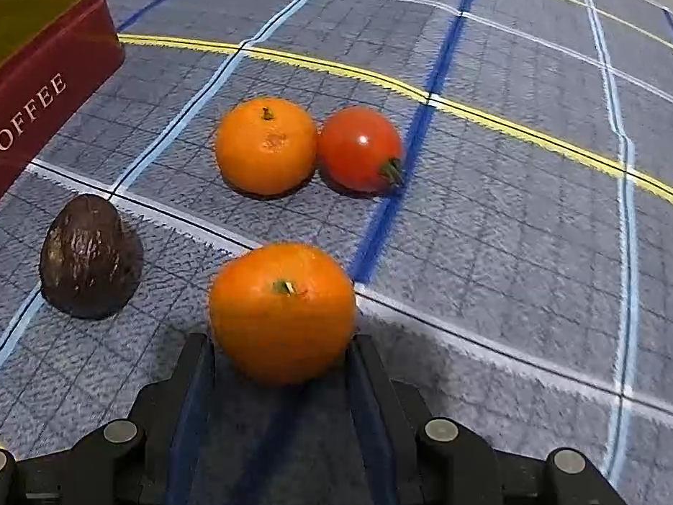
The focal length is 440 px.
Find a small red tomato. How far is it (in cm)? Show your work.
Pixel: (358, 148)
Opposite edges: (360, 106), (360, 192)
Span in pixels = 192 - 106 = 86 px
Physical span ≈ 3.1 cm
Distance from the camera = focal length × physical span / span in pixels = 440 × 3.1 / 86 = 15.9 cm
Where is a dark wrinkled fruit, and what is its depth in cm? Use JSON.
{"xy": [91, 258], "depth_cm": 12.5}
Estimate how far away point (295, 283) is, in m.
0.108
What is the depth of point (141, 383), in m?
0.127
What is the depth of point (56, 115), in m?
0.201
